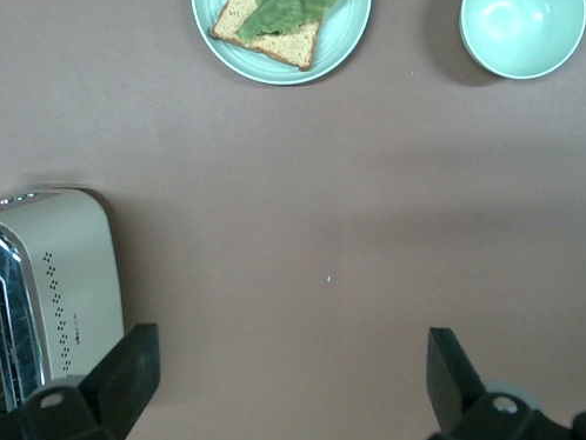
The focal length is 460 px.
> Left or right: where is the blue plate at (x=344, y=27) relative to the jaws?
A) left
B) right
B) right
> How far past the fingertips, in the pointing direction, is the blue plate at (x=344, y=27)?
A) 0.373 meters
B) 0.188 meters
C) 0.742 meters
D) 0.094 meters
A) 0.373 meters
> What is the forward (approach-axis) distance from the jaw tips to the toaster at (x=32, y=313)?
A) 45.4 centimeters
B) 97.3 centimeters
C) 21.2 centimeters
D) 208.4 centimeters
C) 21.2 centimeters
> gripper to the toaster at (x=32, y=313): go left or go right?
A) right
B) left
B) left
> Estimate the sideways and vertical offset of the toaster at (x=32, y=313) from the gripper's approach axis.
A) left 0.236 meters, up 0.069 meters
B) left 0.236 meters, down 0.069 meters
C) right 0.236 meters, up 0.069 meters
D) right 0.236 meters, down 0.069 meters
B) left 0.236 meters, down 0.069 meters
